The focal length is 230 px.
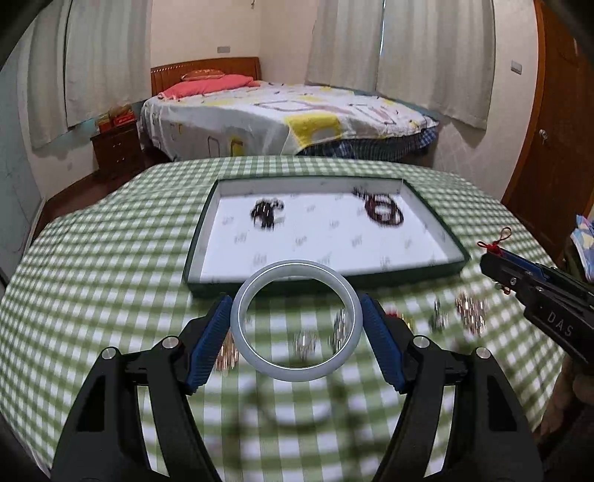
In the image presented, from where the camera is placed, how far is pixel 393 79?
1.349m

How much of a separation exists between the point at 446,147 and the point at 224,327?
190.1cm

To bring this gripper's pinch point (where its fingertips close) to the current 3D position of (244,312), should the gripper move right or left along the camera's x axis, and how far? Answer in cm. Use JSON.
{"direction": "left", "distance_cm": 2.8}

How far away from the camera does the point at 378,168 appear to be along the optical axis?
54.2 cm

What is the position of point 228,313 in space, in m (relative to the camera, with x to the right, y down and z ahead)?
(-0.036, 0.039, 0.113)

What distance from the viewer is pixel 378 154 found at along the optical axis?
37.50 inches

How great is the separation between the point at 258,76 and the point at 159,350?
10.327 ft

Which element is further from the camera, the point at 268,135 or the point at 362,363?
the point at 268,135

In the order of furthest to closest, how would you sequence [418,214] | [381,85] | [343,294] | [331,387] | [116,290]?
[381,85]
[418,214]
[116,290]
[331,387]
[343,294]

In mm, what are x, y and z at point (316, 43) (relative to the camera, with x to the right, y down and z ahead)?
(186, -1865, 1569)

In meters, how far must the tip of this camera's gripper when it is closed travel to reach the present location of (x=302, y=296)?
0.100

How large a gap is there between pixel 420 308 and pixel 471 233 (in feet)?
0.745

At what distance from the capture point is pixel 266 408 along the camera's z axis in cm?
14.2

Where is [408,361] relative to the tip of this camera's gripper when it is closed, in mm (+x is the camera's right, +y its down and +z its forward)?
(41, 10, -63)

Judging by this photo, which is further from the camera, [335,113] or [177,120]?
[177,120]

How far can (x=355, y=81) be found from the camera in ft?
5.089

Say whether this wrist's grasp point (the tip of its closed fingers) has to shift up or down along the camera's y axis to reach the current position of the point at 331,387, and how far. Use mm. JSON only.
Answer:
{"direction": "down", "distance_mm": 86}

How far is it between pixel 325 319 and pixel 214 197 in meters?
0.237

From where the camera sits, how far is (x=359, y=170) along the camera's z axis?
515 mm

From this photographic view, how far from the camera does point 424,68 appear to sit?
1.096 metres

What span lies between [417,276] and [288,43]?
2.775 metres

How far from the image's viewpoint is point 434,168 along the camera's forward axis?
5.059ft

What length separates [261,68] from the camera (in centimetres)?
230.5

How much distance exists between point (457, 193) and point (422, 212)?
224mm

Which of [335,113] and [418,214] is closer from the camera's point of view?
[418,214]

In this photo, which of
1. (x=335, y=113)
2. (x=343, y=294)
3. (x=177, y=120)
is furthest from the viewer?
(x=177, y=120)

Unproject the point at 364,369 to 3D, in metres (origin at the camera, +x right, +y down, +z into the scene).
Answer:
(0.059, 0.113, 0.169)
